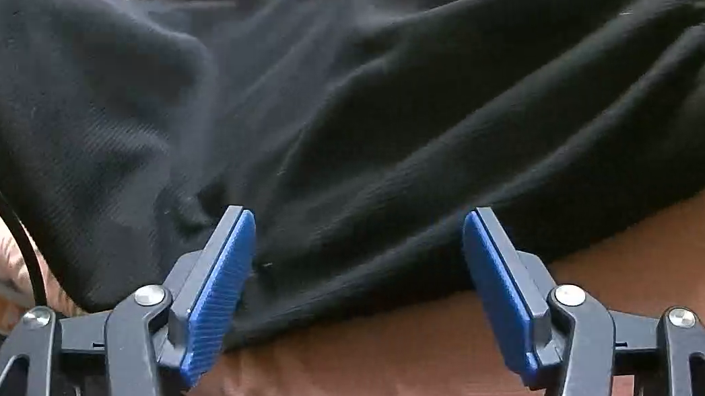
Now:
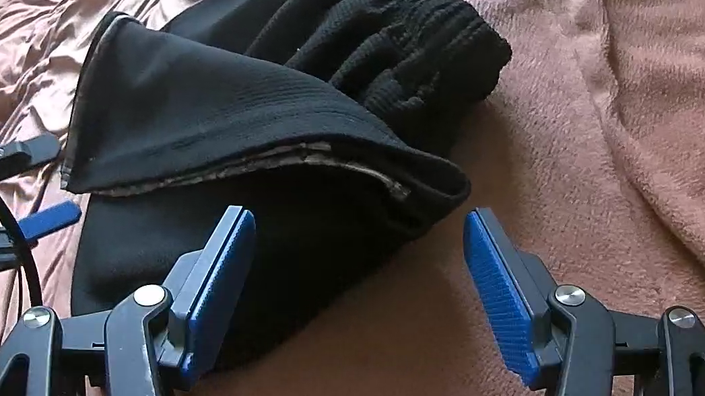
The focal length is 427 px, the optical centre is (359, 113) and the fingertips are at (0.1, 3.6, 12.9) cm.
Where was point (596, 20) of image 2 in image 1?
out of view
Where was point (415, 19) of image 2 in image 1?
out of view
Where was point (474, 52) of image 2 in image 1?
out of view
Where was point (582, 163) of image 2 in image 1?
out of view
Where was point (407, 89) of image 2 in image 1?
out of view
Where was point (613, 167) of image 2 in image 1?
out of view
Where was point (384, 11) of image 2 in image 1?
[700, 8]
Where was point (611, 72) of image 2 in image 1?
out of view
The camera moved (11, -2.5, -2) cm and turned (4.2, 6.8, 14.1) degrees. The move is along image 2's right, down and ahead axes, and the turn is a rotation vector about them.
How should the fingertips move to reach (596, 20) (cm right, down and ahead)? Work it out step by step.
In image 1: out of view, so can't triangulate
Depth by eye ≈ 16.6 cm
Right of the camera ≈ 10.6 cm
Down from the camera ≈ -4.1 cm
Offset = (right, down, depth) - fingertips = (10.6, -4.1, 16.6) - (0.1, 3.6, 12.9) = (10.5, -7.7, 3.7) cm
Would closing now pinch that exact spot? no
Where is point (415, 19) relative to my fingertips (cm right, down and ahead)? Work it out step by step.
In image 1: out of view, so can't triangulate
Depth by eye ≈ 17.7 cm
Right of the camera = (x - centre x) × depth / focal length = (415 - 359) × 17.7 / 427 = 2.3 cm
Down from the camera = (y - centre y) × depth / focal length = (19 - 113) × 17.7 / 427 = -3.9 cm
Offset = (right, down, depth) - fingertips = (2.3, -3.9, 17.7) - (0.1, 3.6, 12.9) = (2.2, -7.5, 4.8) cm
Would closing now pinch that exact spot? no
